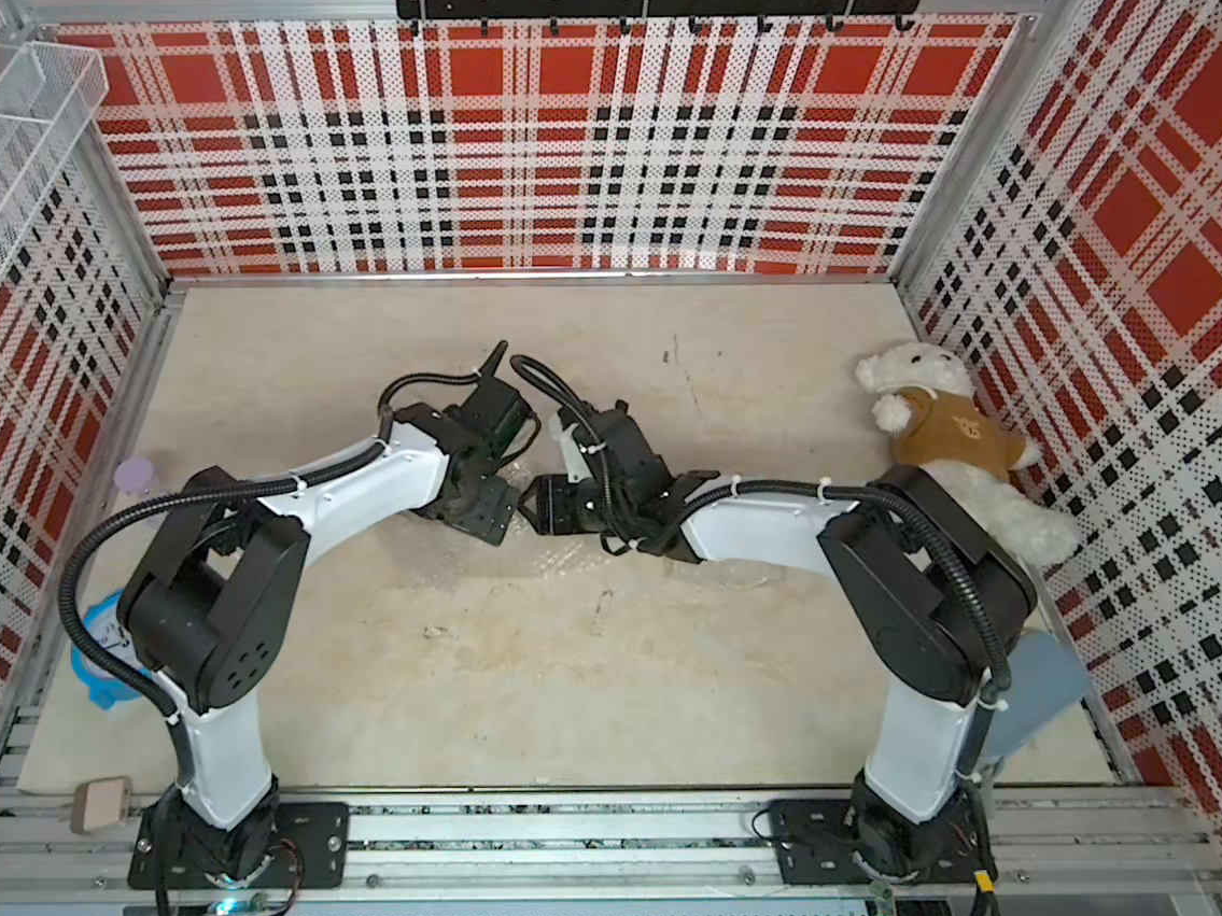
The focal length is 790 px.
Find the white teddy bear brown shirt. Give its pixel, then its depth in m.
(924, 396), 0.981 m
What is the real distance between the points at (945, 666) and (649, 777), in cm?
41.2
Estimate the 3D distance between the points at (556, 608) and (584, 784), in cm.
18.0
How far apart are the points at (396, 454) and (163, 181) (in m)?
0.732
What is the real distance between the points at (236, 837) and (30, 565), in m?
0.488
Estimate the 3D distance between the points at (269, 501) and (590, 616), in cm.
49.5
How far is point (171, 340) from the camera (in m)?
1.178
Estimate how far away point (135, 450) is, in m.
1.051
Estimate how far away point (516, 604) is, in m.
0.910
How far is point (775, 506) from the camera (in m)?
0.599
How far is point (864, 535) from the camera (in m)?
0.508
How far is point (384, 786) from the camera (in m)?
0.791
